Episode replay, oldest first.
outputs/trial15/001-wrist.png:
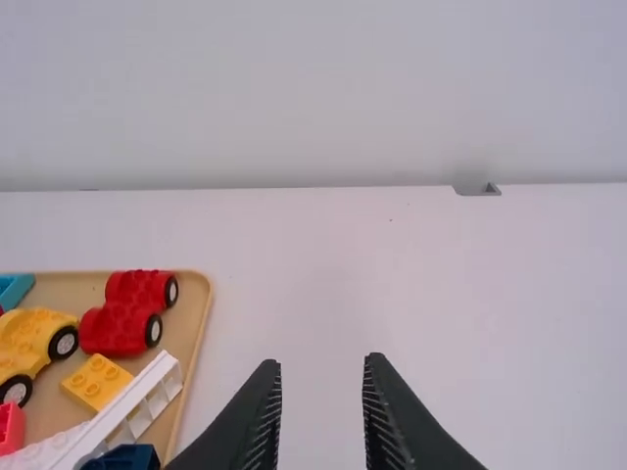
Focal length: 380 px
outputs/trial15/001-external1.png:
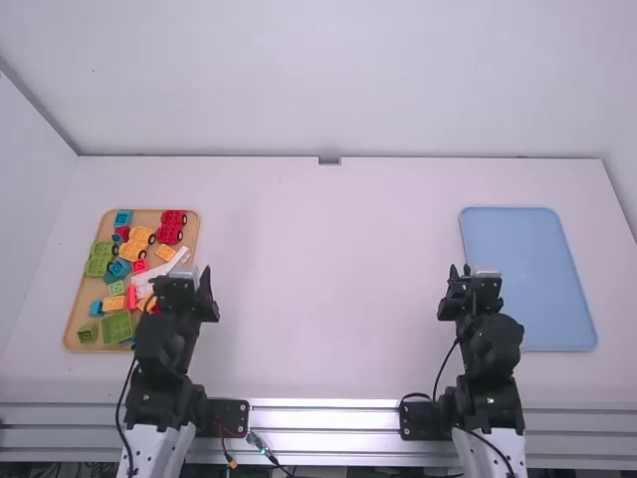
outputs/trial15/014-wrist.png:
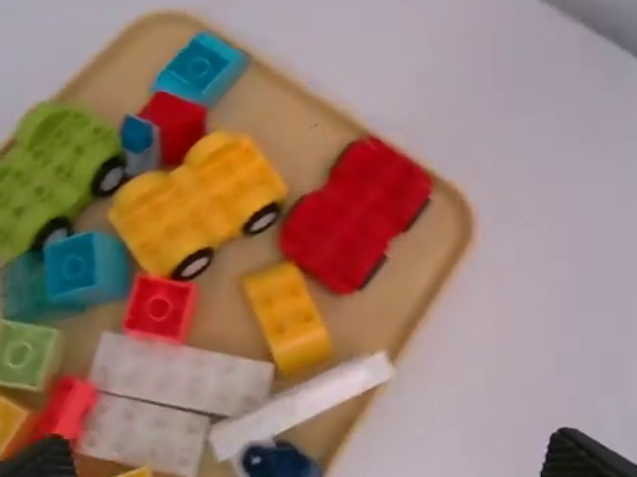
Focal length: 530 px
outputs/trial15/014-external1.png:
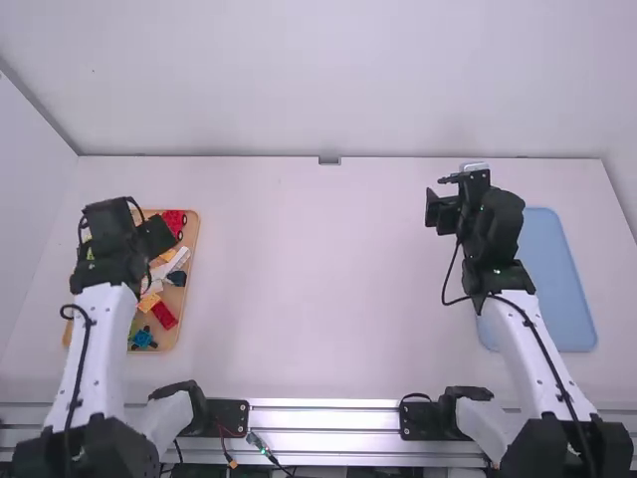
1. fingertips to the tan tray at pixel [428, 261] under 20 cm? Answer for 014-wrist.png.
No
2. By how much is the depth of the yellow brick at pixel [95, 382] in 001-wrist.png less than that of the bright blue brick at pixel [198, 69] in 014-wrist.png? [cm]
5.2 cm
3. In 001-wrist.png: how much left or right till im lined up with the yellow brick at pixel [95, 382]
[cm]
17.0 cm to the left
